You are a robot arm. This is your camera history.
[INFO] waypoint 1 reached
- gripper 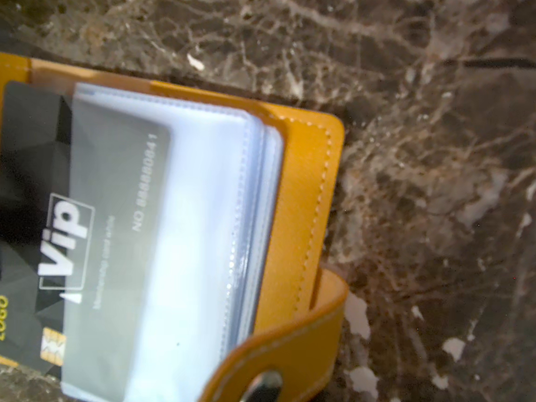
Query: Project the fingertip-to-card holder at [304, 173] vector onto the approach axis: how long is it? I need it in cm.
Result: About 1.6 cm, forward only.
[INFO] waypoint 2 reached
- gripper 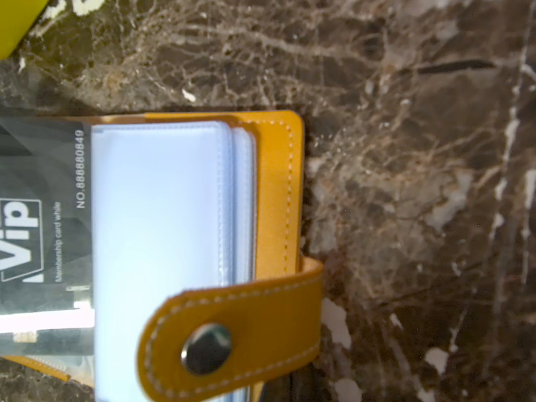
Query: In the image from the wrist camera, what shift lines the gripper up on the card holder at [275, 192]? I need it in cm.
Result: I'd say 0.3 cm to the left and 4.6 cm up.
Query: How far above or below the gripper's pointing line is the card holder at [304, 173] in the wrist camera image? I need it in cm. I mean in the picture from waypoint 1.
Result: Should be 5.4 cm up.
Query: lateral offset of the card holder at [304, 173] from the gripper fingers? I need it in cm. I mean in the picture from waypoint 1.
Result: About 0.5 cm to the right, I think.
